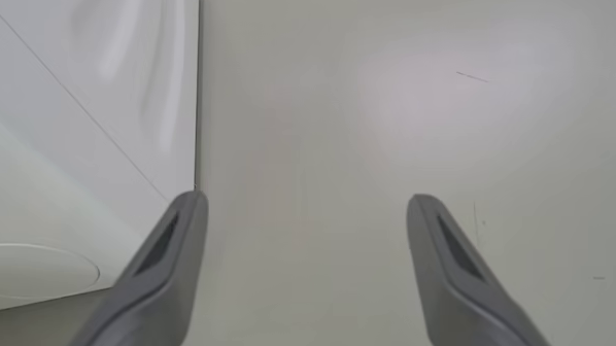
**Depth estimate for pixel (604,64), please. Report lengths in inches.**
approx. 17.1 in

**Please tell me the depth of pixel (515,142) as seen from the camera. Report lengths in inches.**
approx. 16.5 in

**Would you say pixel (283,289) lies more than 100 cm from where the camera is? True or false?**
false

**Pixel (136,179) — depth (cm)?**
approx. 36.4 cm

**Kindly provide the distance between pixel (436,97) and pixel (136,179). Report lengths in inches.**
approx. 10.7 in

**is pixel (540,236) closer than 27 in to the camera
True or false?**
true

